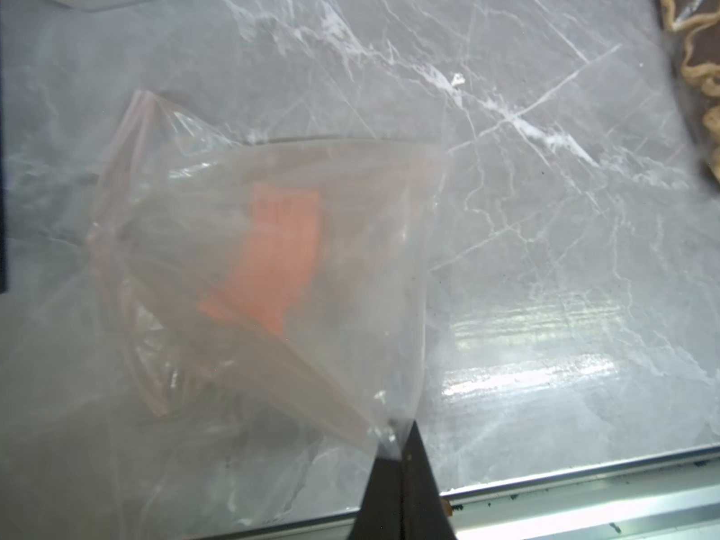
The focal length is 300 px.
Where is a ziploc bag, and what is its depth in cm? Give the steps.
Pixel: (257, 250)
Edge pixels: (88, 241), (424, 301)
Span in the image = sqrt((424 - 88)**2 + (301 - 241)**2) = 341 px
Real span ~ 16.6 cm
Distance from the camera = focal length * real span / span in the image = 300 * 16.6 / 341 = 14.6 cm
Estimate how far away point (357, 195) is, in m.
0.151
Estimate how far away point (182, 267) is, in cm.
14.6
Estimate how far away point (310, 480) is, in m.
0.148
